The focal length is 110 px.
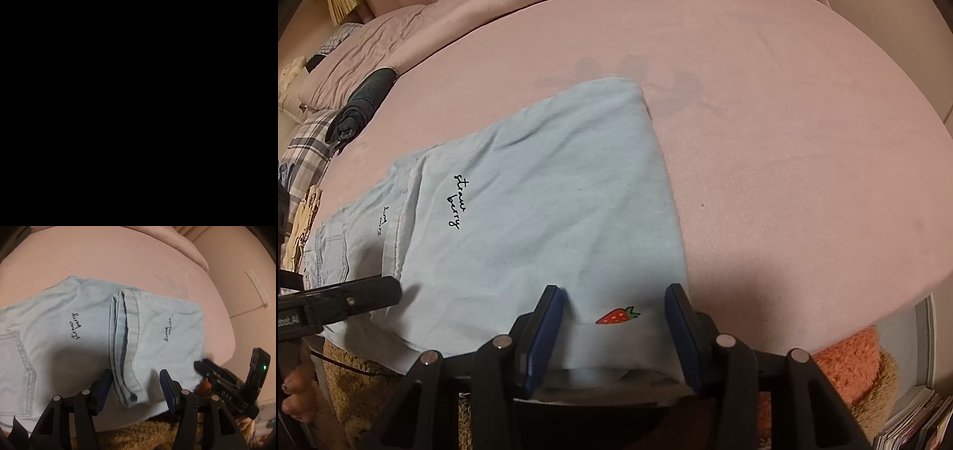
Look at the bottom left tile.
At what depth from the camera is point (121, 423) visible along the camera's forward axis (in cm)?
9.3

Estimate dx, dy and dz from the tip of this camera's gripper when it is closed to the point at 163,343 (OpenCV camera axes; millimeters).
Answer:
(35, -36, 9)

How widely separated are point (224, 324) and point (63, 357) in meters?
0.535

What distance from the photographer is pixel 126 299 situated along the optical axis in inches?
4.51

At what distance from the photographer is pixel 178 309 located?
0.543 feet

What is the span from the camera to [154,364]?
5.03 inches

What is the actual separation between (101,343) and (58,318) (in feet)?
0.178

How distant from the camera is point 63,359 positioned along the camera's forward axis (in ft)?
0.275

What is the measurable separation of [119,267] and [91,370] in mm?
174

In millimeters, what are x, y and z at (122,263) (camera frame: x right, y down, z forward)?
(-29, -155, 161)

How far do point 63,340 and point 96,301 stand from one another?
56 mm

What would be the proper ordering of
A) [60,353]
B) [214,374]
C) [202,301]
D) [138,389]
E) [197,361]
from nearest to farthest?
1. [60,353]
2. [138,389]
3. [214,374]
4. [197,361]
5. [202,301]

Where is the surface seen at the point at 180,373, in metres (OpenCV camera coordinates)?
(0.065, 0.044, 0.149)

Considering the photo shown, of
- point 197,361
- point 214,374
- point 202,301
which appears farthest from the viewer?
point 202,301

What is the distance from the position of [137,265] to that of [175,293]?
0.103 metres

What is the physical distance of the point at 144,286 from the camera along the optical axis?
0.167 m

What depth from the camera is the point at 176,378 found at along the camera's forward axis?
14.3 cm

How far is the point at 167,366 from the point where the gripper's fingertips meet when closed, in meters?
0.042

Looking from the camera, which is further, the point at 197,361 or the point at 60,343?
the point at 197,361

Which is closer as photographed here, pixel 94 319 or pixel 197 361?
pixel 94 319

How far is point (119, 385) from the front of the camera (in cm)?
10.2

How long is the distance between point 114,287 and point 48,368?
121 mm

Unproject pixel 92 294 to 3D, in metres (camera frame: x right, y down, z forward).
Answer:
(-0.053, -0.058, 0.106)

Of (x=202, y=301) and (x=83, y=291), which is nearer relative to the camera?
(x=83, y=291)

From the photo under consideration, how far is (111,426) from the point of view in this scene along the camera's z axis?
0.087 m

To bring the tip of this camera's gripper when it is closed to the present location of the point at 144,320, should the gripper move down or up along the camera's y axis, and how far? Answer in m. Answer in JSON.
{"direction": "up", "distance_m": 0.062}

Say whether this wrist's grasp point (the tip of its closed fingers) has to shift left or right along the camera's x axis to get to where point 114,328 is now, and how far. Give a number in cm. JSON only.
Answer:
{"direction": "left", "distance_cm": 2.5}
